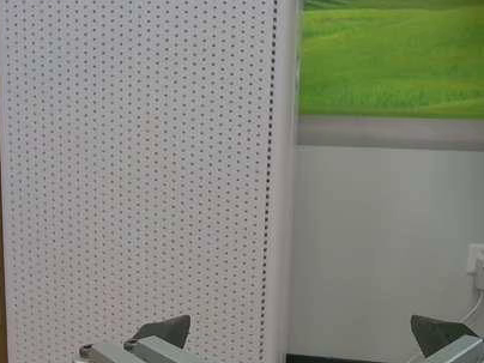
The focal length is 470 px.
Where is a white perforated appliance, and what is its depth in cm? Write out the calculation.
Position in the image: (149, 35)
Edges: (2, 183), (290, 183)
Size in pixels = 290 - 2 = 288 px
Physical size ~ 55.6 cm
Depth = focal length * physical size / size in pixels = 470 * 55.6 / 288 = 90.7 cm
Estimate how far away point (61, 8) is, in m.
0.84
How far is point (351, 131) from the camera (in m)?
1.31
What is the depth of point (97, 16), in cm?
83.6
